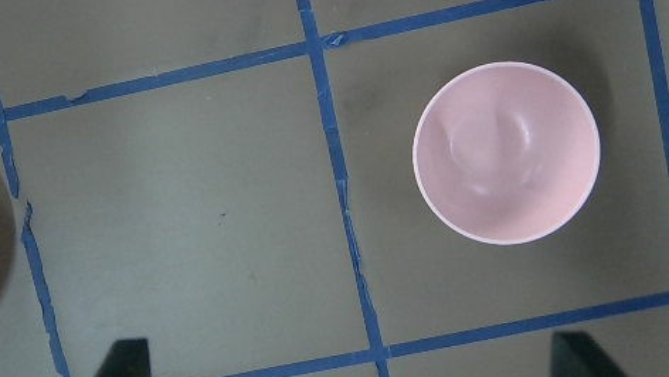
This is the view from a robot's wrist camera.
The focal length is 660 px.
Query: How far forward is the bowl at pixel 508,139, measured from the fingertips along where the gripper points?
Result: 305 mm in the pointing direction.
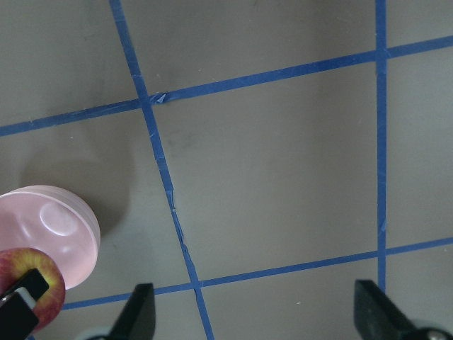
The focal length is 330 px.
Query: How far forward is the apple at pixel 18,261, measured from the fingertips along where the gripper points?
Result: 92 mm in the pointing direction.
